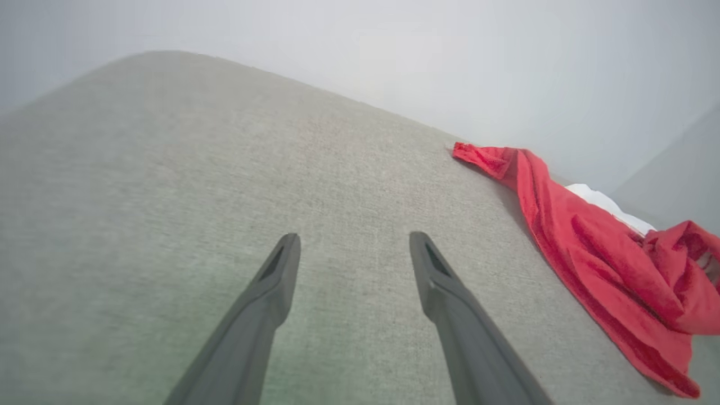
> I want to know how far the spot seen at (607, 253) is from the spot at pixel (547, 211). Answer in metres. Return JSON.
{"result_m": 0.071}
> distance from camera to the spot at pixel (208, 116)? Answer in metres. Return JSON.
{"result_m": 0.258}
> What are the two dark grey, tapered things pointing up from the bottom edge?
They are the fingers of a gripper.
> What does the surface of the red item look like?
Plain, with folds and creases
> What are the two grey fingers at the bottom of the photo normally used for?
They are normally used for gripping and picking things up.
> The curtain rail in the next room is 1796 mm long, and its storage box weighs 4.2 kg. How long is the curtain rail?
1796 mm
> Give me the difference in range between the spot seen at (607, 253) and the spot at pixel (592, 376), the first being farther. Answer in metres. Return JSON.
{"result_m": 0.076}
